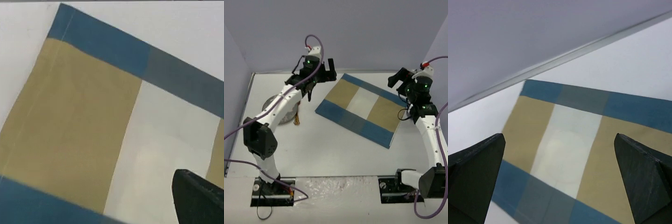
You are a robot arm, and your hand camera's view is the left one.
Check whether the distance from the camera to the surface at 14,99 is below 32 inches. yep
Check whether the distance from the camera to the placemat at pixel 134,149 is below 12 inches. nope
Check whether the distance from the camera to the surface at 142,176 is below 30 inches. yep
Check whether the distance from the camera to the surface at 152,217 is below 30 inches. yep
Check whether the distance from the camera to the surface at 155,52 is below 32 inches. yep
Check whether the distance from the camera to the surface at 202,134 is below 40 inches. yep
